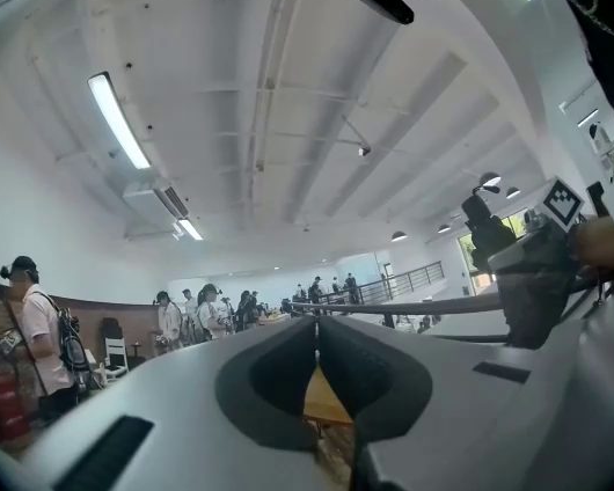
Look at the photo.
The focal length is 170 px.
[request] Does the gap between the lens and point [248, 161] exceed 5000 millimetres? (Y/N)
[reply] N
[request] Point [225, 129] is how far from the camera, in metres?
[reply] 1.924 metres
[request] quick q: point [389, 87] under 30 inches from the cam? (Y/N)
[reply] N
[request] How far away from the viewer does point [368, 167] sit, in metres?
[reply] 3.591 metres
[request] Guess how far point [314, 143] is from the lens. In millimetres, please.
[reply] 2660 millimetres
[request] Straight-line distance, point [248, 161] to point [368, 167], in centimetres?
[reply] 261.5 centimetres
